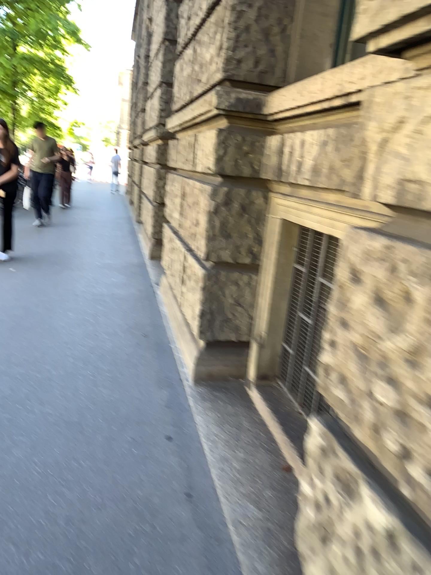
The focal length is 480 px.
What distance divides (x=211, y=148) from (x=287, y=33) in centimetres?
78

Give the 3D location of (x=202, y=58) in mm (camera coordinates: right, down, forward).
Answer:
(-102, -1603, 3381)

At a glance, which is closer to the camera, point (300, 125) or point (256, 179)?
point (300, 125)

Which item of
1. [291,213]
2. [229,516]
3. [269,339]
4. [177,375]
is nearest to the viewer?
[229,516]

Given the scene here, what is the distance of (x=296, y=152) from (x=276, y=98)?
0.95 ft

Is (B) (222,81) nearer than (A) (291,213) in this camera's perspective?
No

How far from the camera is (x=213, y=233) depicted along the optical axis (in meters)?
2.88

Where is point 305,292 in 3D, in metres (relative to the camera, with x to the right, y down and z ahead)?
(0.49, 0.03, 2.64)

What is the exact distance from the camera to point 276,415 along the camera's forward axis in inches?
102

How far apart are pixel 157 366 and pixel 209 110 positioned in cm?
175

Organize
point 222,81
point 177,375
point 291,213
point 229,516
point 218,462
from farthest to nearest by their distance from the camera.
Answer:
point 177,375 > point 222,81 > point 291,213 > point 218,462 > point 229,516

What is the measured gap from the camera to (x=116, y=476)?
213 centimetres

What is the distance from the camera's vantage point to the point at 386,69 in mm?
1455

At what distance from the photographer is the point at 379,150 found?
102 centimetres

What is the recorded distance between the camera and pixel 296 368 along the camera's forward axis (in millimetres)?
2674

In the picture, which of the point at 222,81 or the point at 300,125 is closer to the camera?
the point at 300,125

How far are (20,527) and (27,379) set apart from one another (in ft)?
4.20

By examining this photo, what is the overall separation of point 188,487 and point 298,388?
2.79 ft

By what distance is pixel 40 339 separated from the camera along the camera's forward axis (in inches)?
143

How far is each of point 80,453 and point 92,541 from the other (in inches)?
22.3

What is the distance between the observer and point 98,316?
4.19 m

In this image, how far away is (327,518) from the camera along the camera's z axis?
1.17 metres

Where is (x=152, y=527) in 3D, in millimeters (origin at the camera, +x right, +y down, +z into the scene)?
(-246, 933, 1848)
